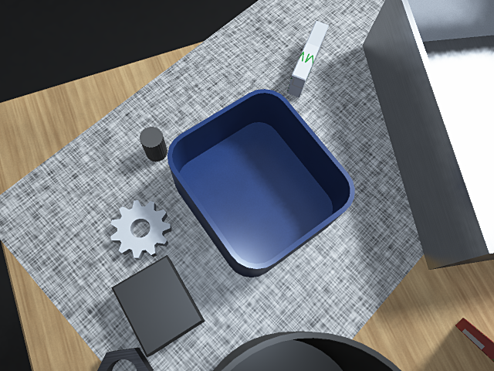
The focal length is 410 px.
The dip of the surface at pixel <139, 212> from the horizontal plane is 0 degrees.
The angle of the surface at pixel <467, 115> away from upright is 90 degrees.
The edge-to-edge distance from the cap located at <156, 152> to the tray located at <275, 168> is 1.4 centimetres.
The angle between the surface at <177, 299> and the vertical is 90 degrees.
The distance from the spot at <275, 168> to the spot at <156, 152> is 9.7 centimetres.
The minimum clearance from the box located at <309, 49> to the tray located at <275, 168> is 3.4 centimetres.
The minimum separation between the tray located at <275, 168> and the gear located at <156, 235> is 1.7 centimetres.
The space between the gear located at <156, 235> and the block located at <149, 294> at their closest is 0.9 centimetres.
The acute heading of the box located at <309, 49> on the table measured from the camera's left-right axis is 68 degrees.
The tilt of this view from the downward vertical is 19 degrees.
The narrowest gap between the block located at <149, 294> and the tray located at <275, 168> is 3.4 centimetres.
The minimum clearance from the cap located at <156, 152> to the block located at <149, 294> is 8.2 centimetres.
